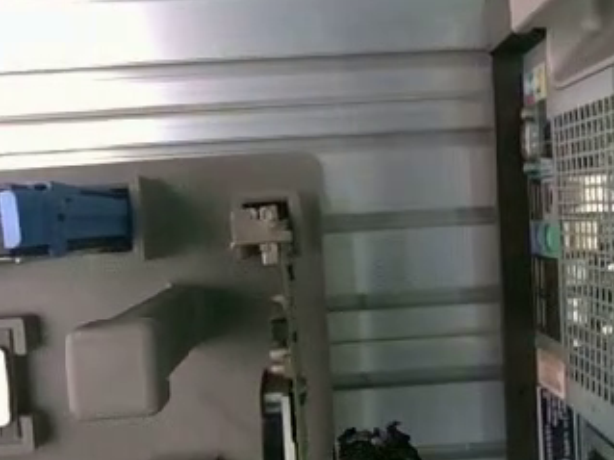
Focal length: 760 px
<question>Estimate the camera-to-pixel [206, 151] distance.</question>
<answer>Roughly 37.9 centimeters.</answer>
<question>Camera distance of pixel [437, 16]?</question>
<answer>37.3 centimeters, roughly.</answer>
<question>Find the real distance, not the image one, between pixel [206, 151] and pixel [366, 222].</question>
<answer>My estimate is 8.7 centimeters.</answer>
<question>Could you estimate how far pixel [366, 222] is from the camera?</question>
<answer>Estimated at 37.8 centimeters.</answer>
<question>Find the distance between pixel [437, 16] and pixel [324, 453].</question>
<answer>Estimated: 22.4 centimeters.</answer>
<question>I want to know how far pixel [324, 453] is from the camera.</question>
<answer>Its depth is about 37.7 centimeters.</answer>
